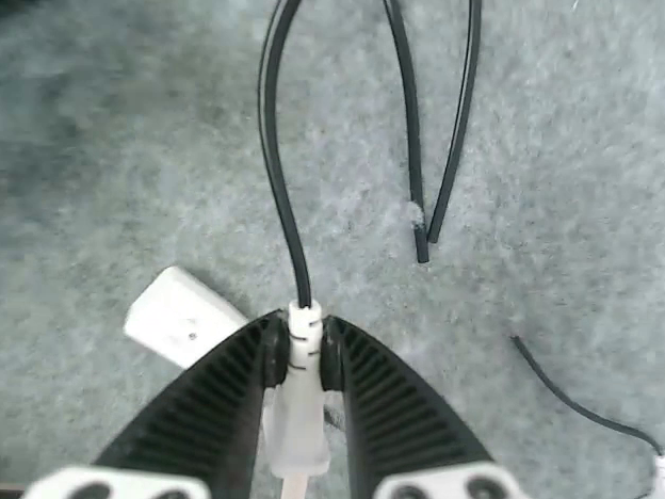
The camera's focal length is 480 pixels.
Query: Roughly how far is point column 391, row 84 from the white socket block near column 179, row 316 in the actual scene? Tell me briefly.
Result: About 14 centimetres.
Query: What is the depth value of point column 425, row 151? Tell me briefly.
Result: The camera is 22 centimetres from point column 425, row 151.
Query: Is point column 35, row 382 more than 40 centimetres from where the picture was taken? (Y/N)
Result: N
